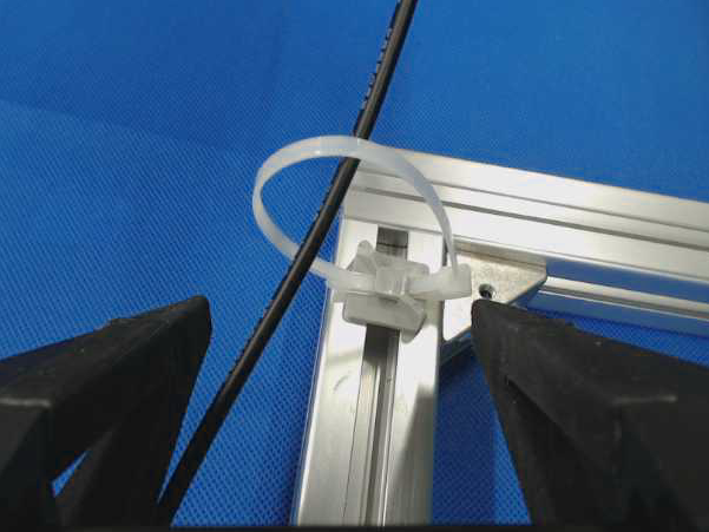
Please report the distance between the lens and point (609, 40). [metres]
~0.314 m
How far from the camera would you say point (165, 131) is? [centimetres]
~25.9 cm
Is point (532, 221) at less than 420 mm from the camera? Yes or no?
Yes
